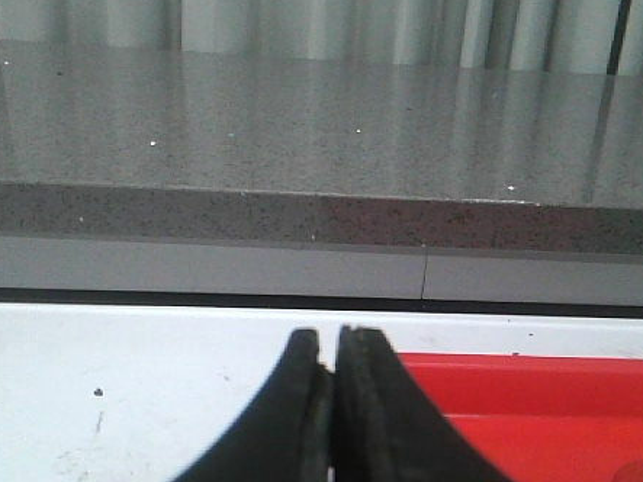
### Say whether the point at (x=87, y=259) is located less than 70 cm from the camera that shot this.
Yes.

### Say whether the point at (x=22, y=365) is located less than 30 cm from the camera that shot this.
No.

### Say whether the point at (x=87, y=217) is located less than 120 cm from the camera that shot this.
Yes.

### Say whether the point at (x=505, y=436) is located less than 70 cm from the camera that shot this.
Yes.

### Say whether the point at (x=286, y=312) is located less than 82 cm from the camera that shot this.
Yes.

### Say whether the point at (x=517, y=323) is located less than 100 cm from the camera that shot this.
Yes.

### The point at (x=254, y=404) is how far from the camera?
9.5 cm.

